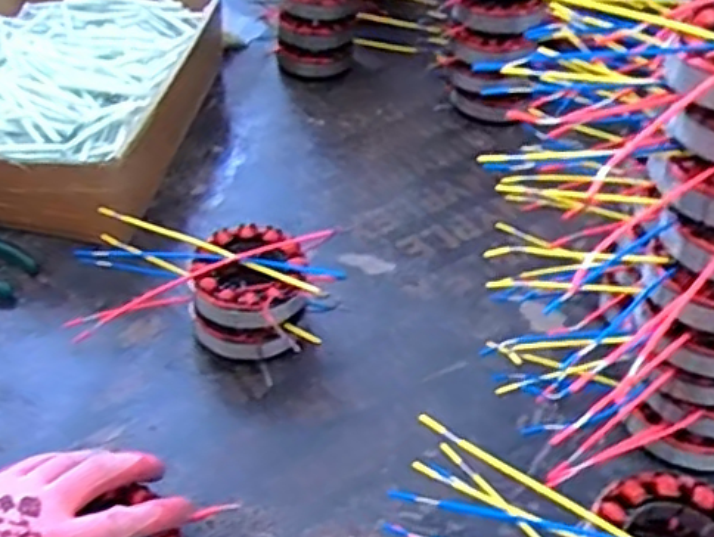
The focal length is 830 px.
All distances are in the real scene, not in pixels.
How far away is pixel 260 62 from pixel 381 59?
0.134 metres

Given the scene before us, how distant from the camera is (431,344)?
2.063 feet

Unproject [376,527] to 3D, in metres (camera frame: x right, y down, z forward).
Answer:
(0.012, 0.161, 0.518)

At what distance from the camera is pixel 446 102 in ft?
2.799

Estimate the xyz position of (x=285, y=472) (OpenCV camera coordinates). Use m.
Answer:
(-0.047, 0.133, 0.539)

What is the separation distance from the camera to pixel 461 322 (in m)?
0.650

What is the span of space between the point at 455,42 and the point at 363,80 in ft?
0.378

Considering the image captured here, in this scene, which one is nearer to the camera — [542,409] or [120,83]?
[542,409]

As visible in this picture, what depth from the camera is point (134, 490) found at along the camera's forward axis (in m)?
0.495

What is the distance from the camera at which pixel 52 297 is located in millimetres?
642

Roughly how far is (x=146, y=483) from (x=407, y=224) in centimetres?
33.3

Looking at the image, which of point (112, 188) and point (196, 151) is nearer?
point (112, 188)

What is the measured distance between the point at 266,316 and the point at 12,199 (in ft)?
0.833

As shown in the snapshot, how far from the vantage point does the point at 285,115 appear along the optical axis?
0.855 m

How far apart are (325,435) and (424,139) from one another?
385 mm

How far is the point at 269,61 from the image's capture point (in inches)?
35.03

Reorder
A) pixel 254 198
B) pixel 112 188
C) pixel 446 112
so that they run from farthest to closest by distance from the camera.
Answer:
pixel 446 112 > pixel 254 198 > pixel 112 188

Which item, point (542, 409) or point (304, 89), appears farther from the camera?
point (304, 89)

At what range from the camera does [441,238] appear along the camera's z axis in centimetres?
72.2

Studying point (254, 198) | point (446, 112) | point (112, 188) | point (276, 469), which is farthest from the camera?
point (446, 112)

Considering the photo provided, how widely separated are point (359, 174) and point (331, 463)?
32.4 cm

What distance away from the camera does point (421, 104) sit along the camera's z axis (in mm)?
856

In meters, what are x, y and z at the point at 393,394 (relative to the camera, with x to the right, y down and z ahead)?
(0.025, 0.090, 0.594)
